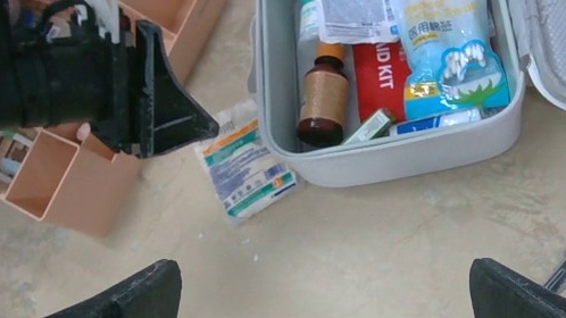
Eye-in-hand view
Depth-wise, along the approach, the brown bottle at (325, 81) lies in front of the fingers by 0.312 metres.
